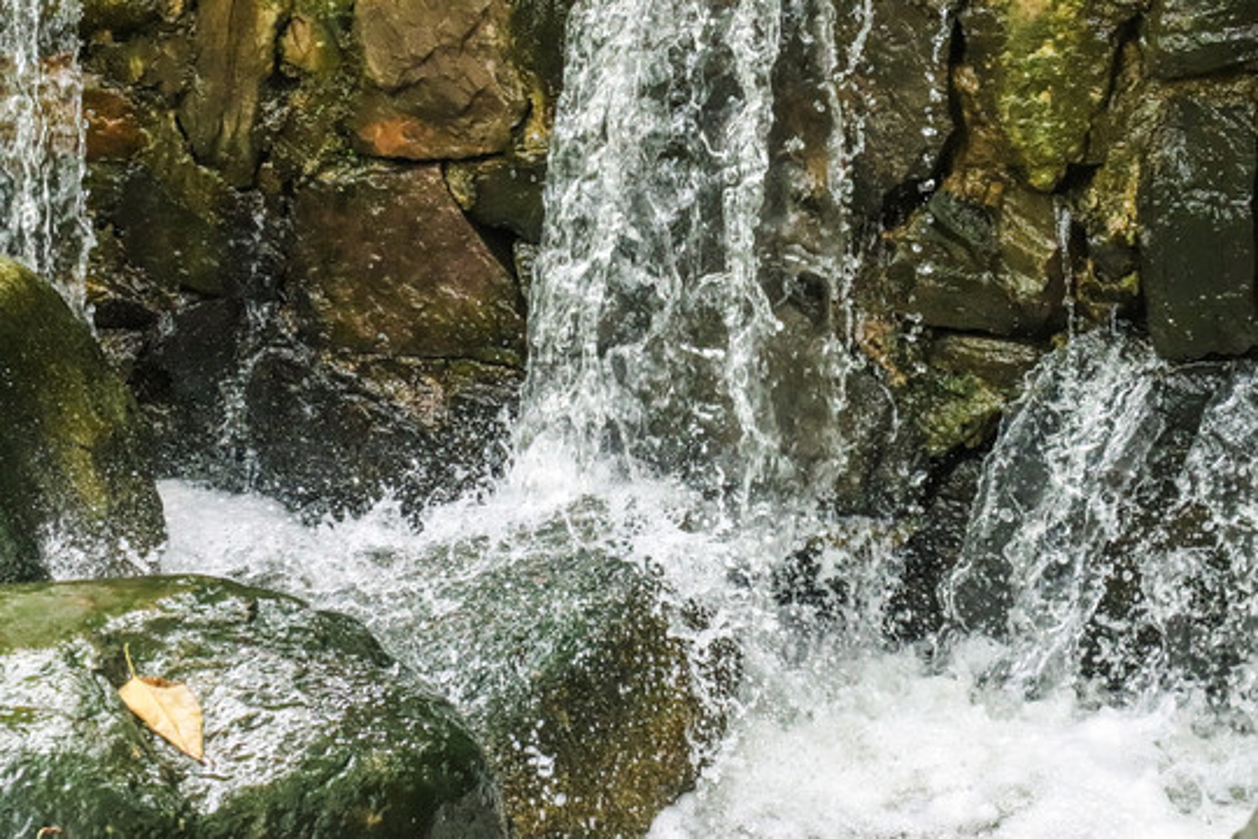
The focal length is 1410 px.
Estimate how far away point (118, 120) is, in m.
5.10
